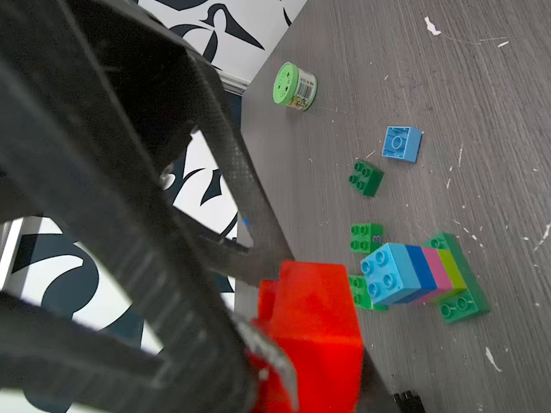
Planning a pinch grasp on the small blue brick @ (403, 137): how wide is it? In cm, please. It measures about 3.7 centimetres.
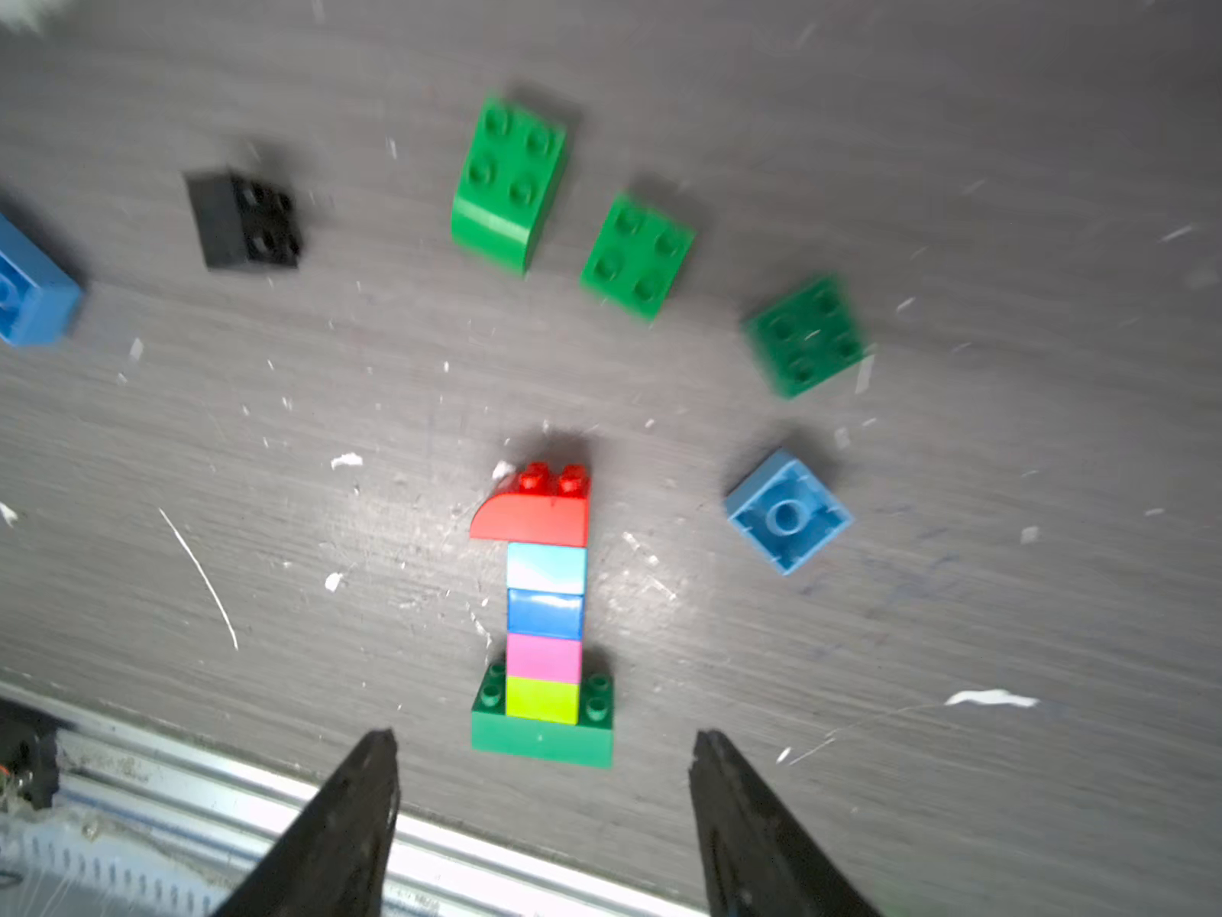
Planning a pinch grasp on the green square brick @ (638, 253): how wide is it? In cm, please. It measures about 3.1 centimetres.
